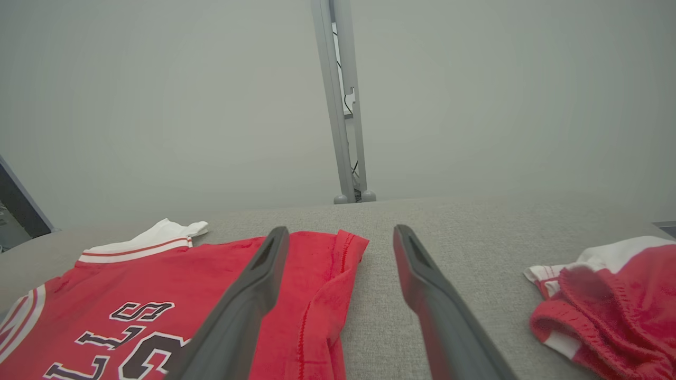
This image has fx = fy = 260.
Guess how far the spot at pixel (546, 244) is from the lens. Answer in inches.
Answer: It's about 10.1 inches away.
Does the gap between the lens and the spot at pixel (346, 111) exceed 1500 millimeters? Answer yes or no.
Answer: No
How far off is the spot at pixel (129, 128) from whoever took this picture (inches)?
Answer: I'd say 26.8 inches.
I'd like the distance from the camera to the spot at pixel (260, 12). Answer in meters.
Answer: Close to 0.566 meters.
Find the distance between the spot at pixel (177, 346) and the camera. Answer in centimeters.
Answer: About 19.9 centimeters.
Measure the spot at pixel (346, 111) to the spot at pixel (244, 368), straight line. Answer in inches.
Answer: approx 24.5 inches
